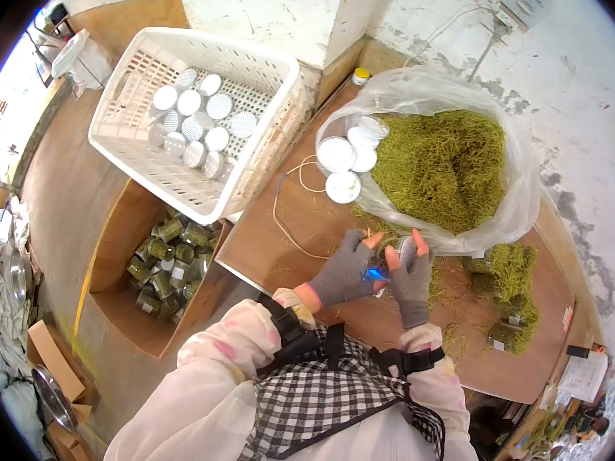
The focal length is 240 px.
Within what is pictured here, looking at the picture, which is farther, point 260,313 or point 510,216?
point 510,216

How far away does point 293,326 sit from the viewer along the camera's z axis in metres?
0.353

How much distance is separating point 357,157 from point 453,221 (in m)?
0.348

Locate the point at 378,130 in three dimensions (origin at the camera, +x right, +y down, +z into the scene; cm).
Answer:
(18.1, -26.3, 55.6)

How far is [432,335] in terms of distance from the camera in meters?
0.315

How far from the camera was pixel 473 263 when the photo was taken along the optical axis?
0.554m

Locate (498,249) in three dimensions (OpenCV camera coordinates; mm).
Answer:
(504, 47, 474)

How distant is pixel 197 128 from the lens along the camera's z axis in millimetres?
640

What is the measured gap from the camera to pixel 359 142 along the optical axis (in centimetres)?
55.5

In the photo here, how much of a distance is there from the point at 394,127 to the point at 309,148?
9.62 inches

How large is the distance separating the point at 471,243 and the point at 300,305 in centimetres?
47.6

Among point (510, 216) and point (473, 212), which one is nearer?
point (510, 216)

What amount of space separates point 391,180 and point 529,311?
62.8 cm

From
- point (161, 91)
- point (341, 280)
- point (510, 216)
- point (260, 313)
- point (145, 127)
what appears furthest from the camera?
point (145, 127)

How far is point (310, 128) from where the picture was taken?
2.012ft

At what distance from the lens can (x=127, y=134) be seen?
572mm

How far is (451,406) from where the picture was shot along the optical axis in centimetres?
23.6

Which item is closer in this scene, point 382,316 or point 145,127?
point 382,316

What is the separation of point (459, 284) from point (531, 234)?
559 mm

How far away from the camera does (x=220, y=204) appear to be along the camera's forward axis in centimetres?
41.0

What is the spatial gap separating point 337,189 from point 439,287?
399 mm

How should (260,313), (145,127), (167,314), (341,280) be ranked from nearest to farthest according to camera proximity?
(260,313) → (341,280) → (145,127) → (167,314)

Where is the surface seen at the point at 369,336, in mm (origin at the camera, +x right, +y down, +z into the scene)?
(158, 275, 552)
